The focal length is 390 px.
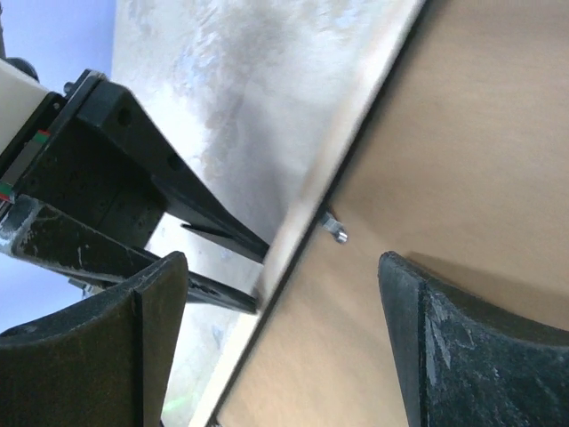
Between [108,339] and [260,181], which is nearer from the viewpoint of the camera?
[108,339]

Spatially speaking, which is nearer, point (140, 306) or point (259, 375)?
point (140, 306)

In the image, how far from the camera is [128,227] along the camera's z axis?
20.1cm

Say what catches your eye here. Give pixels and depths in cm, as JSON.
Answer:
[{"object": "rail", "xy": [321, 169], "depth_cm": 17.1}, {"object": "board", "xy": [508, 151], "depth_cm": 12.2}]

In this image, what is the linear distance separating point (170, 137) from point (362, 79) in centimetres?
23.3

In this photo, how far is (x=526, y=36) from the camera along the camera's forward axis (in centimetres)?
11.6

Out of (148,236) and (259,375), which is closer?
(148,236)

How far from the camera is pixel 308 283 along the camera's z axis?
0.198 meters

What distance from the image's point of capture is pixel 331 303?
0.614 feet

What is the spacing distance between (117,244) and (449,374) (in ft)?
0.447

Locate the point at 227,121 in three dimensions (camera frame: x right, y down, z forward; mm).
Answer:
(-39, -63, 267)

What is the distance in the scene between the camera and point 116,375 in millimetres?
87

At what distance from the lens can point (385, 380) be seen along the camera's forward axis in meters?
0.164

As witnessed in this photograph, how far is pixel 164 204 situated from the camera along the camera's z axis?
20.5 centimetres

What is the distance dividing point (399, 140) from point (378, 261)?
2.00 inches

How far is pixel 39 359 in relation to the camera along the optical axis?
0.061 metres

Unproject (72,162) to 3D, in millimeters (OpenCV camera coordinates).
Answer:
(-86, -21, 156)

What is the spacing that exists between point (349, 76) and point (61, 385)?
16.2 cm
